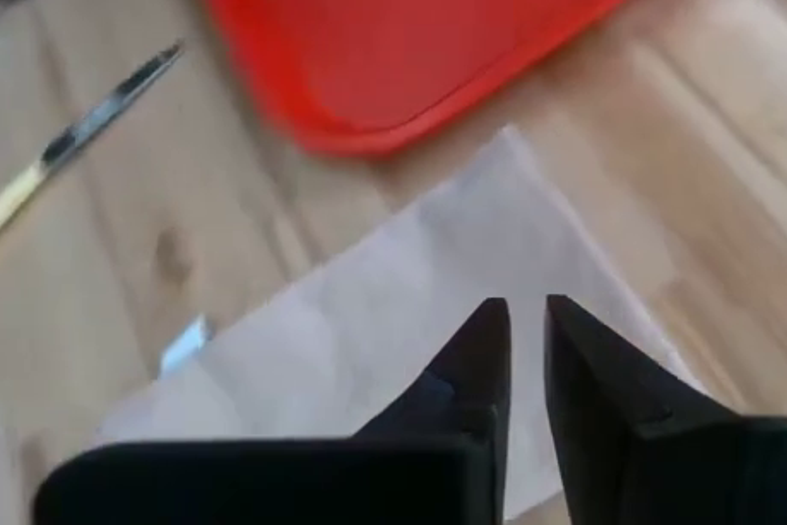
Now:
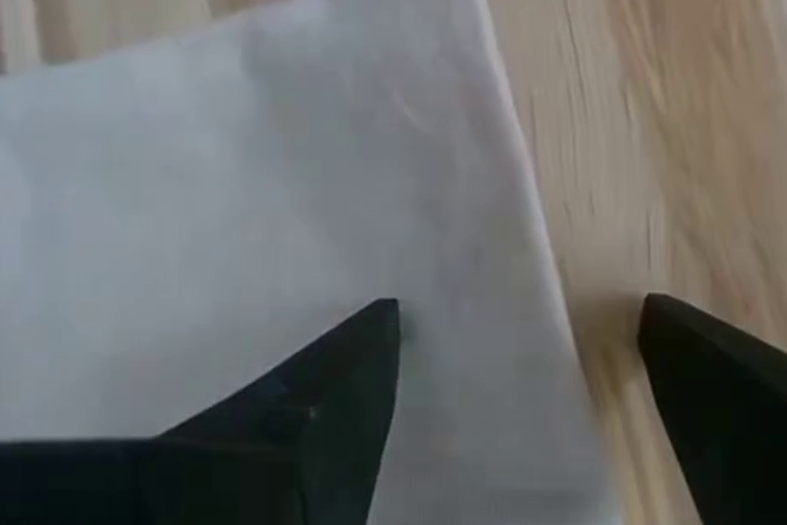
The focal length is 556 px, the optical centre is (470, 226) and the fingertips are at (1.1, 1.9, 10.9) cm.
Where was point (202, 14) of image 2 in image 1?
[388, 211]
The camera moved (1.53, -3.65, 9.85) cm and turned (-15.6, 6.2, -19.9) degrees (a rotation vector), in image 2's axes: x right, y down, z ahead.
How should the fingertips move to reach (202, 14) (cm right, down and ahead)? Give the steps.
In image 1: (388, 211)
Lens distortion: small
With the camera's turn undone = (388, 211) rotated by (15.6, -6.2, 19.9) degrees = (358, 15)
Parallax in x = 358 - 202 = 156 px
Pixels from centre = 358 - 470 = -112 px
Depth = (focal length * move right - pixels from centre * move ahead) / parallax = (556 * 1.53 - (-112) * 9.85) / 156 = (850.68 - (-1103.2)) / 156 = 1953.88 / 156 = 12.5 cm
Right of the camera = (x - centre x) * depth / focal length = (202 - 470) * 12.5 / 556 = -6.0 cm
Down from the camera = (y - centre y) * depth / focal length = (14 - 226) * 12.5 / 556 = -4.8 cm
From the fingertips = (right, down, depth) - fingertips = (-6.0, -4.8, 12.5) - (1.1, 1.9, 10.9) = (-7.1, -6.7, 1.6) cm
Would closing now pinch that exact spot? no
